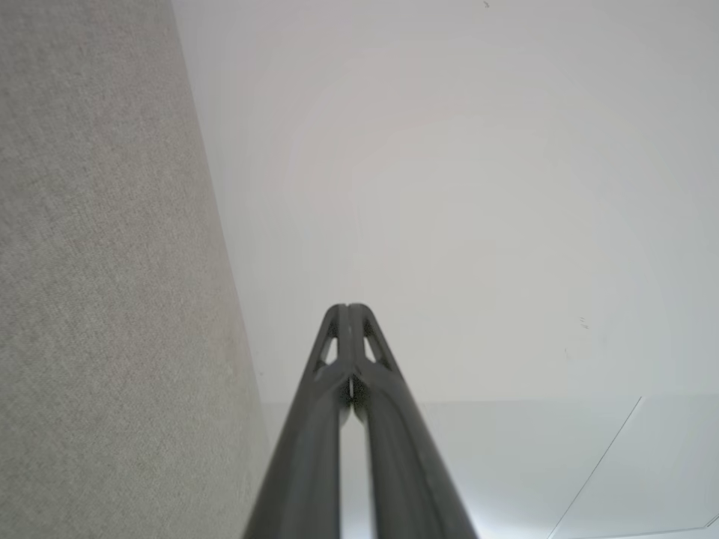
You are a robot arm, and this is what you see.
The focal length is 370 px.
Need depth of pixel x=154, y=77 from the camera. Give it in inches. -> Somewhere near 10.3 inches.
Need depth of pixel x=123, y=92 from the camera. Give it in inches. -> Somewhere near 8.7 inches.
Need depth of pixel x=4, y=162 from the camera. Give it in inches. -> Somewhere near 5.7 inches.
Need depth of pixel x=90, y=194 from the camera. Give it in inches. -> Somewhere near 7.6 inches.
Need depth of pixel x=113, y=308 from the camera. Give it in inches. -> Somewhere near 8.3 inches.
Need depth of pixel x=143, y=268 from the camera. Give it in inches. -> Somewhere near 9.5 inches.
